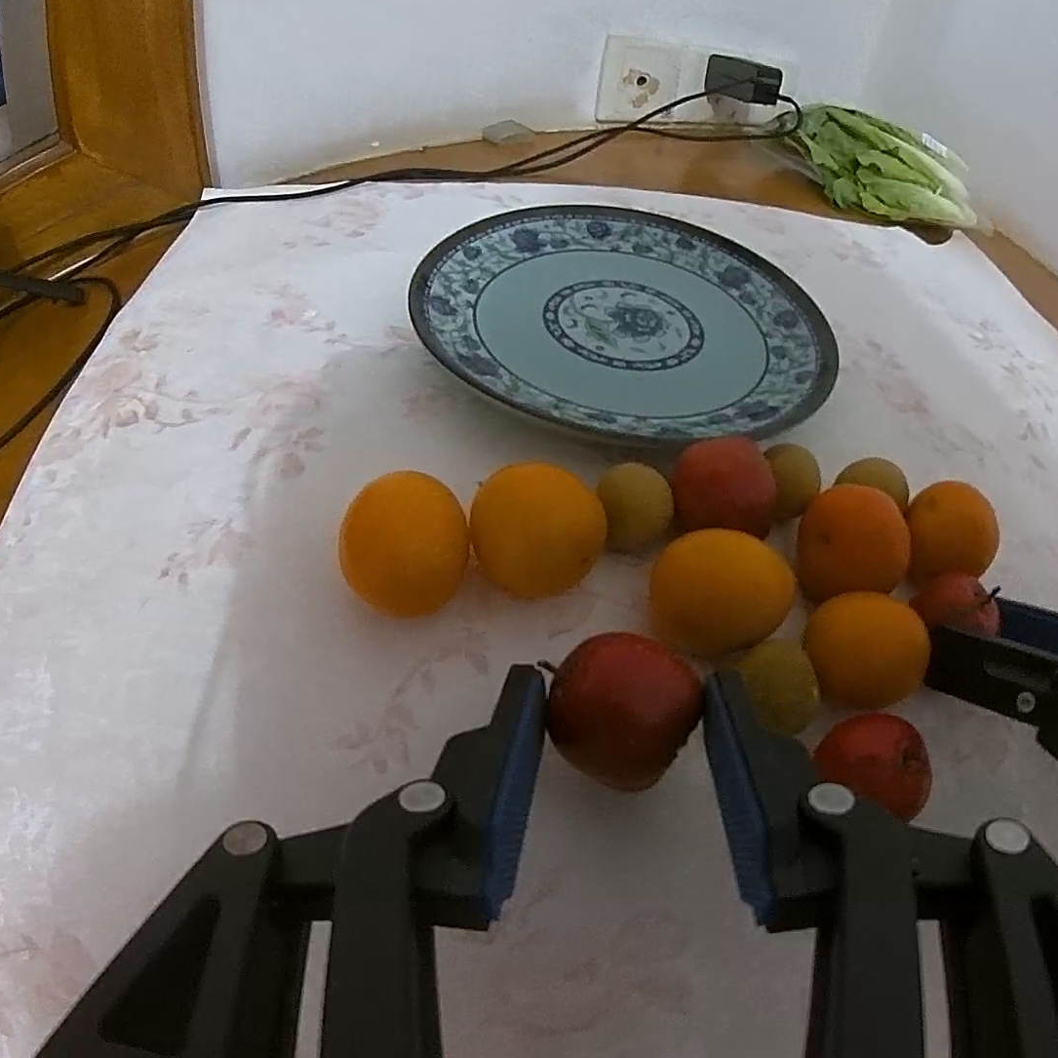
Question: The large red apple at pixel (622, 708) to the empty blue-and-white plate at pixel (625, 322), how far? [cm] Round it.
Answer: 18 cm

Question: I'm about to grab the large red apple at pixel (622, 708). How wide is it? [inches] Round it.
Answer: 1 in

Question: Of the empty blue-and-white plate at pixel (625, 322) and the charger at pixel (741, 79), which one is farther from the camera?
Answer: The charger

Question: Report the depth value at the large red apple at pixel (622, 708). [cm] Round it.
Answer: 11 cm

